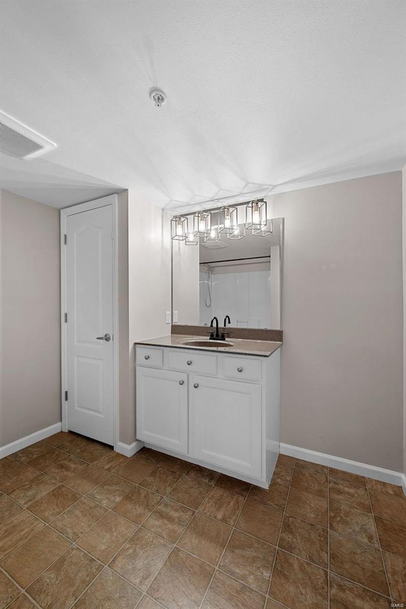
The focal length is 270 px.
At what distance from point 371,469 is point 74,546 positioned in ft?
6.66

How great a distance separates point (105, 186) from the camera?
7.32ft

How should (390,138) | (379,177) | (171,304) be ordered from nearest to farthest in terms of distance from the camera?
(390,138), (379,177), (171,304)

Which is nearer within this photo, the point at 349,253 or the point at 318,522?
the point at 318,522

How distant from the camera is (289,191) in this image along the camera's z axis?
2297 mm

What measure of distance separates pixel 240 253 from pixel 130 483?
206 cm

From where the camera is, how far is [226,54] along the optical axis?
1062 mm

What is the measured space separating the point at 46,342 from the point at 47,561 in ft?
5.77

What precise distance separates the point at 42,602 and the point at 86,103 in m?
2.29

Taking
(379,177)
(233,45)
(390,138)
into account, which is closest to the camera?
(233,45)

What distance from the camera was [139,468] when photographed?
6.95 feet

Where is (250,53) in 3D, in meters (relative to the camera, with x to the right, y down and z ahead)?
(0.19, -0.99, 1.06)

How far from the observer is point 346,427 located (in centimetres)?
210

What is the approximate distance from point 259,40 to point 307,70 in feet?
0.87

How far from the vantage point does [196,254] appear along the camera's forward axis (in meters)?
2.73

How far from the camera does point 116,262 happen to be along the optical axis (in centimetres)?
233

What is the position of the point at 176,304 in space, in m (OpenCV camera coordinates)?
(-0.28, 0.00, 2.83)

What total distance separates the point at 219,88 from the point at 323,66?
1.45 ft

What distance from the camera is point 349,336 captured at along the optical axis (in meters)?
2.09

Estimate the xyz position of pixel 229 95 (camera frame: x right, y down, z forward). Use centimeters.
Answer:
(13, -100, 128)

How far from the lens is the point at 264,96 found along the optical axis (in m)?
1.28

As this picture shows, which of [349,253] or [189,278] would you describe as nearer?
[349,253]
